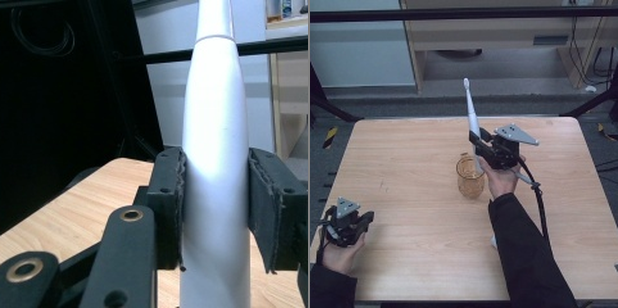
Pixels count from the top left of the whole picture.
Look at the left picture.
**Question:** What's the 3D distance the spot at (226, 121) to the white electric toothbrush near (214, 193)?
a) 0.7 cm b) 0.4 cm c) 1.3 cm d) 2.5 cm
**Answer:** d)

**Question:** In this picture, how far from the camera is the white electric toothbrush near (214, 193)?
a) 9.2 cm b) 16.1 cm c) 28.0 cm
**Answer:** a)

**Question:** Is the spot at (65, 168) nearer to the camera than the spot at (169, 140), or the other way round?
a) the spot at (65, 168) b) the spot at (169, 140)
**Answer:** a)

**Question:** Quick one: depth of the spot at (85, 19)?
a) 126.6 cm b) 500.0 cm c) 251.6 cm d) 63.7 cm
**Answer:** a)

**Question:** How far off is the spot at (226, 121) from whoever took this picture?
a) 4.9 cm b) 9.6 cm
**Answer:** b)

